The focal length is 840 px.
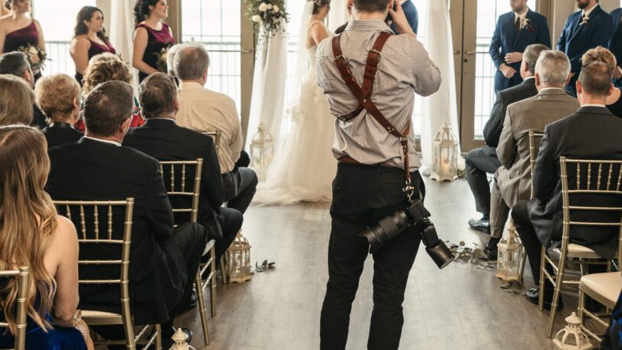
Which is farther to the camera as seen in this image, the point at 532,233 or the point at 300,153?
the point at 300,153

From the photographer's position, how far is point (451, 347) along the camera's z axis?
3873 mm

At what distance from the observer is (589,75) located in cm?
382

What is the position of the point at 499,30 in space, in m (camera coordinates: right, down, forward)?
(1.73, -1.32, 7.50)

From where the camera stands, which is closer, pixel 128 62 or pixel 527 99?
pixel 527 99

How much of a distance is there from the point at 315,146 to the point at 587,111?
3.09 metres

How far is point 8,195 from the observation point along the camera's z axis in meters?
2.32

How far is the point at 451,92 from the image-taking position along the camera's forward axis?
7619 millimetres

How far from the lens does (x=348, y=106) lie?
2988 millimetres

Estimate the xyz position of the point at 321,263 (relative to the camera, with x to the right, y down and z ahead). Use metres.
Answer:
(0.07, 0.53, 5.09)

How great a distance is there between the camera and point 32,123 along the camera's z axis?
3511mm

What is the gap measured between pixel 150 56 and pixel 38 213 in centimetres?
454

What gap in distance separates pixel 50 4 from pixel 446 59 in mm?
4233

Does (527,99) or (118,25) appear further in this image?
(118,25)

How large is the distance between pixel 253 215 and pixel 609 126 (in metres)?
3.15

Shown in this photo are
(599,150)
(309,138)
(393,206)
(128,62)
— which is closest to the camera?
(393,206)

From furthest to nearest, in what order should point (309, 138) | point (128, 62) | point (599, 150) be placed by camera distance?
point (128, 62) > point (309, 138) > point (599, 150)

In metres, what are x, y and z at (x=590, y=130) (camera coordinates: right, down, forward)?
(1.29, -0.20, 3.77)

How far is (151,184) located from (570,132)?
1908mm

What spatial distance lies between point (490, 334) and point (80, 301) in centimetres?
191

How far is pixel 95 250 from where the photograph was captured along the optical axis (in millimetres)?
3142

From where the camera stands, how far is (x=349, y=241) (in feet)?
10.1

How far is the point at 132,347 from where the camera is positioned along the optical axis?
10.5 ft
